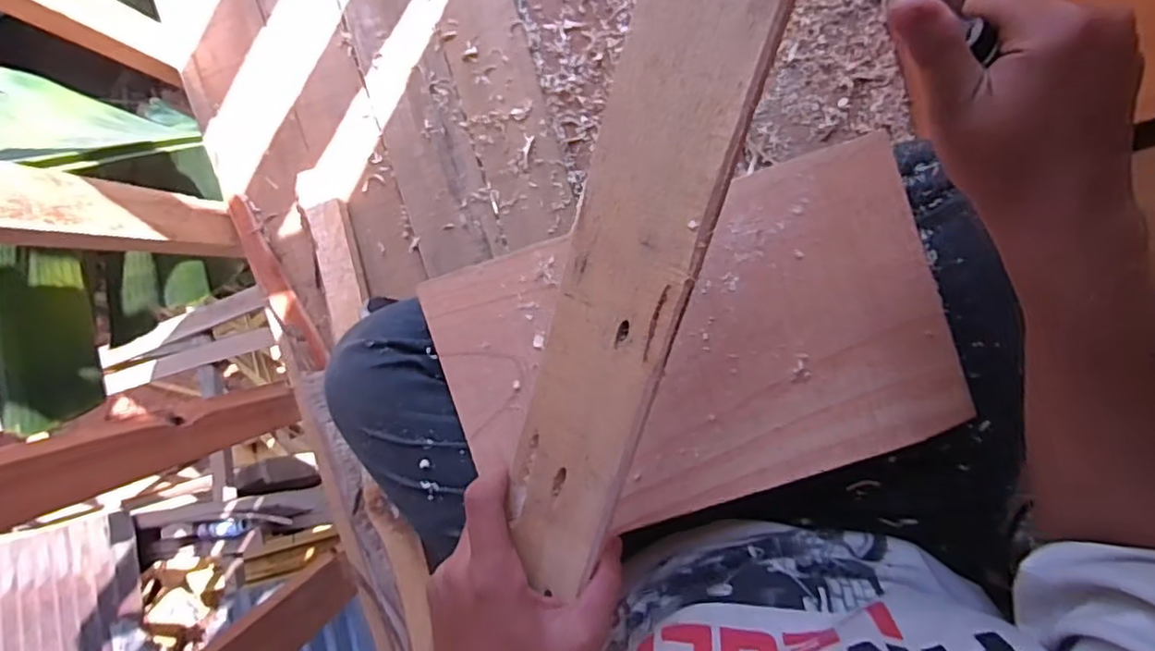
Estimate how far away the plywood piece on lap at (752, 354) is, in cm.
41.5
